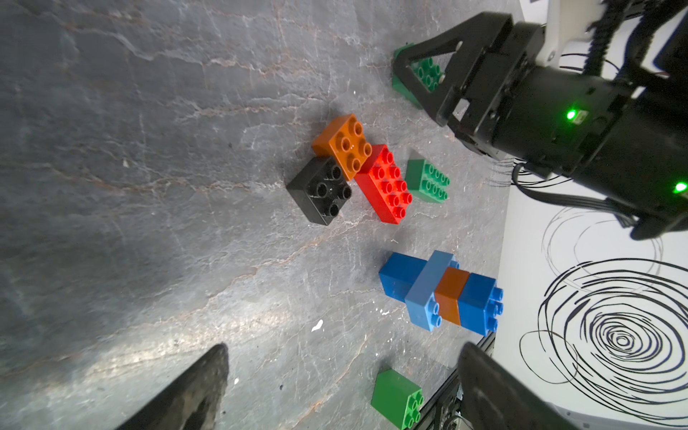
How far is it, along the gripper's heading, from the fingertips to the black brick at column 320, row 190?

8.1 centimeters

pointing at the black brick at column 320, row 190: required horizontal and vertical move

Left: 1.3 centimeters / up: 3.4 centimeters

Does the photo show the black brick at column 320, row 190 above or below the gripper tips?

Above

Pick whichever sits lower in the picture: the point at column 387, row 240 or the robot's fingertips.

The robot's fingertips

